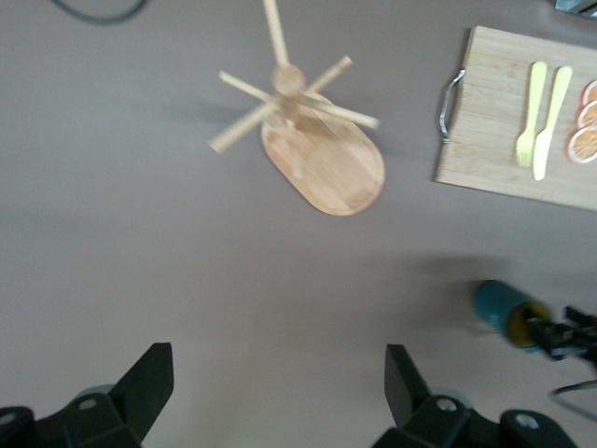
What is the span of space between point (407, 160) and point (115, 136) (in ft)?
1.543

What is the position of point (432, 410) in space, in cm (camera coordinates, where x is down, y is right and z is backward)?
(5.2, 3.7, -10.2)

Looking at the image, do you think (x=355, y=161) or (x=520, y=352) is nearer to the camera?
(x=355, y=161)

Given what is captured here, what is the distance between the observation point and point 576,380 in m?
0.670

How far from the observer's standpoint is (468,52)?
1.806 feet

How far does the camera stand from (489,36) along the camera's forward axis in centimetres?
54.5

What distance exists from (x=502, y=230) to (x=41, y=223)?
2.537 feet

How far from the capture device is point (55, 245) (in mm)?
598

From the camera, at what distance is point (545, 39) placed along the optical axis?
0.560 meters

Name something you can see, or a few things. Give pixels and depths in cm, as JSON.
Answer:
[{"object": "cup", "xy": [499, 310], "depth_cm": 55.7}]

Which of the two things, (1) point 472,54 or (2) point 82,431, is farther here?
(1) point 472,54

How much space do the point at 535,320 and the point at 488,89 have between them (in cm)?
35.3

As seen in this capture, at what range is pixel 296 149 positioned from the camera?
570 millimetres

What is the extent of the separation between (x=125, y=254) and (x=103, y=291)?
0.079 m

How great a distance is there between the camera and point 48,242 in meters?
0.597

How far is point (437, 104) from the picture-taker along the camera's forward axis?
1.889 feet

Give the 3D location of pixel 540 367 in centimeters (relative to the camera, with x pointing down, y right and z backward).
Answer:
(25.8, 44.3, -66.4)

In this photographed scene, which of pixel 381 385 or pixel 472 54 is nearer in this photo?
pixel 472 54
